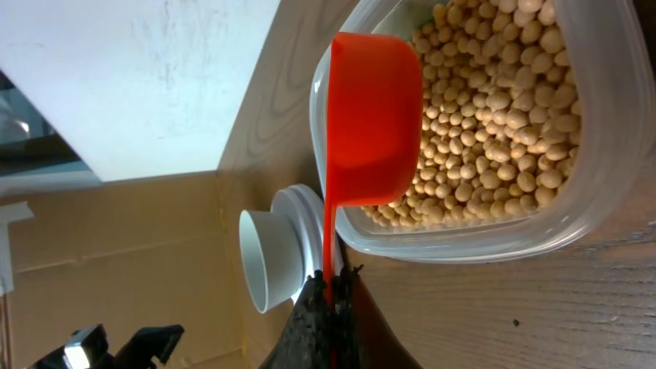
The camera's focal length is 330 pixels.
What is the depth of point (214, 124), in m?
0.795
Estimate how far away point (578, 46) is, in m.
0.080
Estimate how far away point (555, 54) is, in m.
0.103
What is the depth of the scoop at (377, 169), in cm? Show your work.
True span ≈ 2.8 cm
Edge pixels: (327, 167), (414, 172)
Span in the image = √((414 - 327)² + (172 - 167)²) = 87 px
Distance from the camera = focal length × true span / span in the image = 330 × 2.8 / 87 = 10.6 cm
